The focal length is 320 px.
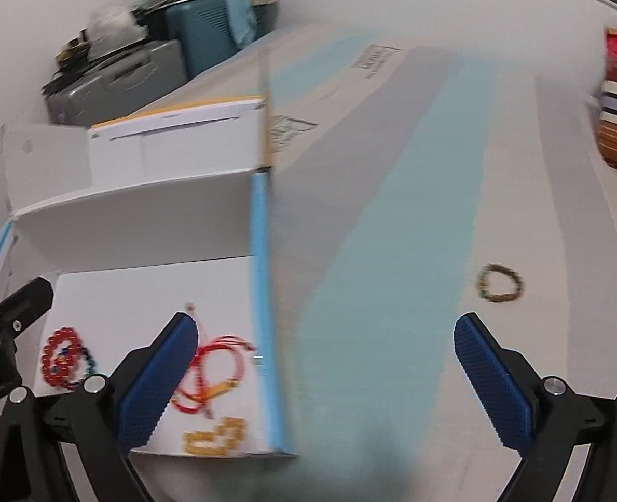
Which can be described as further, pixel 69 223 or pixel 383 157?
pixel 383 157

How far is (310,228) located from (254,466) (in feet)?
0.912

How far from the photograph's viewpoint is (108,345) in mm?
297

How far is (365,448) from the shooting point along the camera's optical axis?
23.1 cm

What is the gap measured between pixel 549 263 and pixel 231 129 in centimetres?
51.3

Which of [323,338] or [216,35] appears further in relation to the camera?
[216,35]

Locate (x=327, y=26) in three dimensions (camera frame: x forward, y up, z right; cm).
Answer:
(101.0, 85.6, 5.9)

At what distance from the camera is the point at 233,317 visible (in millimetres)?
319

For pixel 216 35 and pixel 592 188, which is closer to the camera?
pixel 592 188

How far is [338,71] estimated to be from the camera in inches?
31.72

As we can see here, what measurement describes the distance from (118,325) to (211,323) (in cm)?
11.8

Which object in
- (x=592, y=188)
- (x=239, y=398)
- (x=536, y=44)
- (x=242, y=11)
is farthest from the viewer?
(x=242, y=11)

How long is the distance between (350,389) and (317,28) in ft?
3.978

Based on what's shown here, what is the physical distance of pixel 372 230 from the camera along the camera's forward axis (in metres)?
0.392

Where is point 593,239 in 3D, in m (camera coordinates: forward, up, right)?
(0.362, 0.008, 0.455)

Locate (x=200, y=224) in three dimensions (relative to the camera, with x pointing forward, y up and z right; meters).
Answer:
(0.322, 0.026, -0.114)

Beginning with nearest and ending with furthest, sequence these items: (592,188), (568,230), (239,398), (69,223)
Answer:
1. (239,398)
2. (69,223)
3. (568,230)
4. (592,188)

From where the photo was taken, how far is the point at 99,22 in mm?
610

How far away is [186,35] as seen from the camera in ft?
2.714

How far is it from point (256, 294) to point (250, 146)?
346 mm

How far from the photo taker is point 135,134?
0.461 metres

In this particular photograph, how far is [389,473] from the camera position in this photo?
8.42 inches

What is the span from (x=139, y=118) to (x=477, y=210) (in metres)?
0.561
